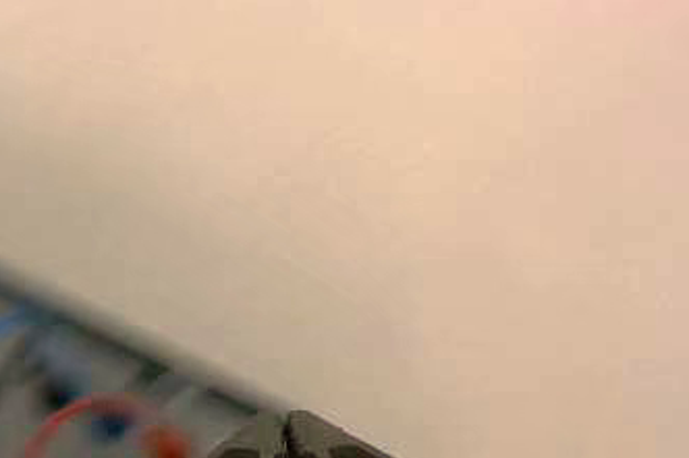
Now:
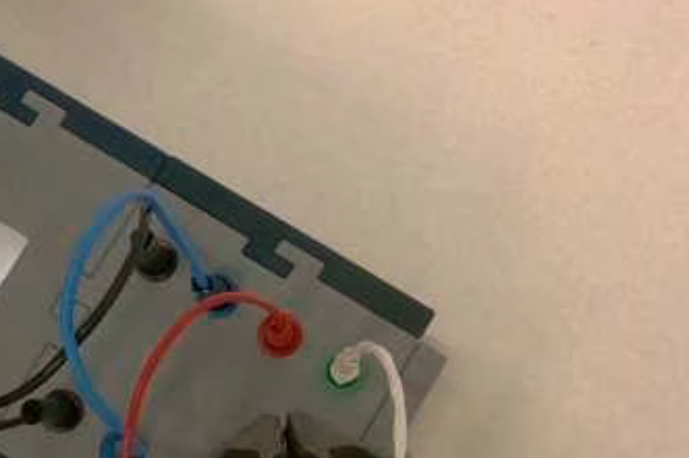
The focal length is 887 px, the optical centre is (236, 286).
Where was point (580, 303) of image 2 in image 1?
[463, 413]
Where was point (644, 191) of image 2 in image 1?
[507, 308]
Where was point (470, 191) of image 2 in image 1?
[353, 322]
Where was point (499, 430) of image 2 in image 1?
out of view
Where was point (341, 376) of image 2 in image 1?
out of view
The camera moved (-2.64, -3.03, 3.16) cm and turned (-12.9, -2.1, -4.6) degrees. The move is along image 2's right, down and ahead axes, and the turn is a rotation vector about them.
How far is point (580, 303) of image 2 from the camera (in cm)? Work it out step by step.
In image 1: (463, 413)
Lens distortion: small
Without the rotation = (463, 413) rotated by (12.9, 2.1, 4.6) degrees = (493, 232)
Disparity in x = 493 - 580 = -87 px
Pixels from centre = 493 - 236 = 257 px
Depth = (focal length * move right - pixels from centre * move ahead) / disparity = (887 * (-2.64) - 257 * 3.16) / (-87) = (-2341.68 - 812.12) / (-87) = -3153.8 / (-87) = 36.3 cm
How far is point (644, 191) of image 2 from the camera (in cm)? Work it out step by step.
In image 1: (507, 308)
Lens distortion: small
Without the rotation = (507, 308) rotated by (12.9, 2.1, 4.6) degrees = (554, 129)
Disparity in x = 554 - 644 = -90 px
Pixels from centre = 554 - 236 = 318 px
Depth = (focal length * move right - pixels from centre * move ahead) / disparity = (887 * (-2.64) - 318 * 3.16) / (-90) = (-2341.68 - 1004.88) / (-90) = -3346.56 / (-90) = 37.2 cm
